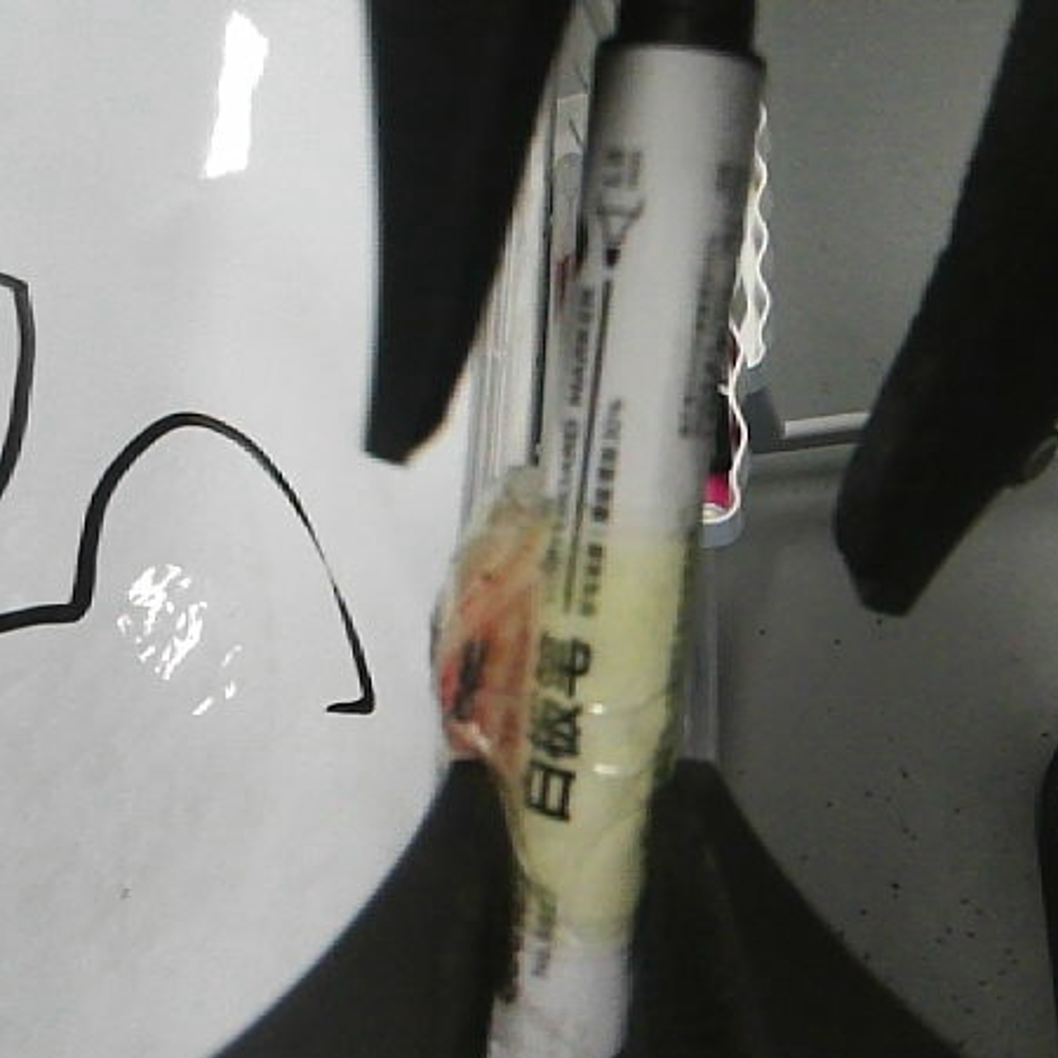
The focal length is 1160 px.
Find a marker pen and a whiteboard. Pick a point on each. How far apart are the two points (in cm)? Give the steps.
Marker pen: at (643, 306), depth ≈ 9.1 cm
Whiteboard: at (109, 817), depth ≈ 24.6 cm
Gap across the image ≈ 13.1 cm
Depth gap = 24.6 − 9.1 = 15.5 cm
Distance = √(gap across the image² + depth gap²) = √(13.1² + 15.5²) = 20.3 cm
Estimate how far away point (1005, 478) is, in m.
0.10
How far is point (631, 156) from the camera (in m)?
0.09
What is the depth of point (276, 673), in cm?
27.3
